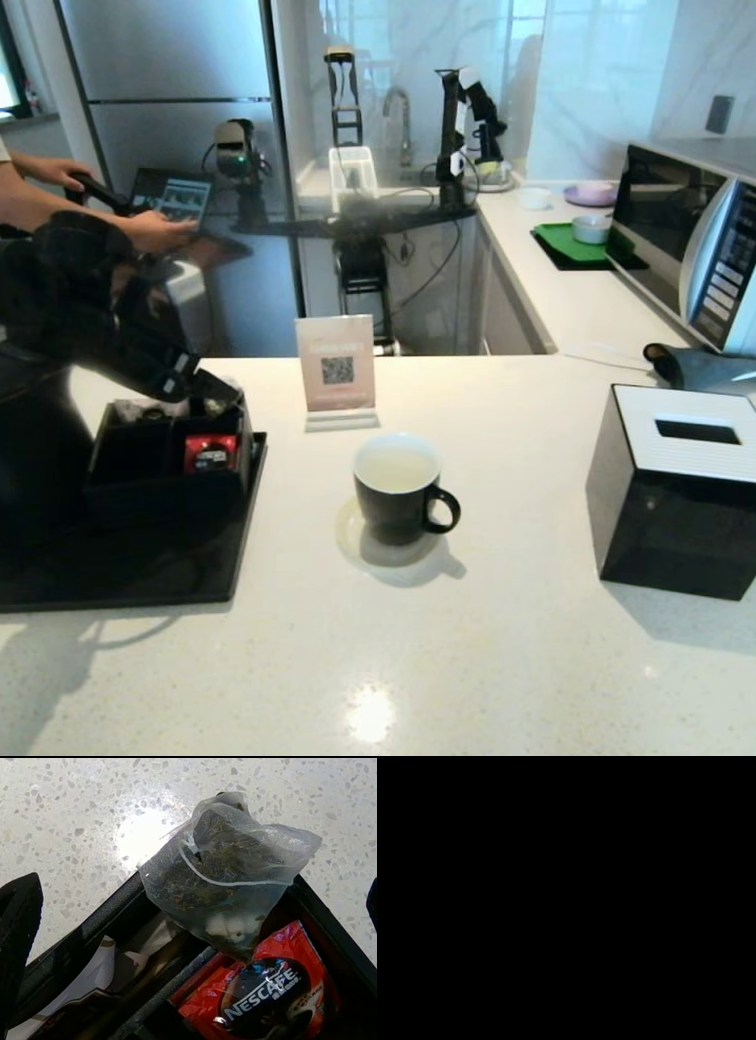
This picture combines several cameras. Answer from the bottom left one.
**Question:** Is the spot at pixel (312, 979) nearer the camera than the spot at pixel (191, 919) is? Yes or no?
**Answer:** No.

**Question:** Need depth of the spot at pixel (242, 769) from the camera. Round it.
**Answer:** Approx. 26 centimetres.

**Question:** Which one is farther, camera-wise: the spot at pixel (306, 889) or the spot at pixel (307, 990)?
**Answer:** The spot at pixel (307, 990).

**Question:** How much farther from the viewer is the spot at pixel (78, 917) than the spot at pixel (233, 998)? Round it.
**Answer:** Approx. 6 centimetres.

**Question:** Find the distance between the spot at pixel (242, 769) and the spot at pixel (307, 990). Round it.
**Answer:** Approx. 13 centimetres.

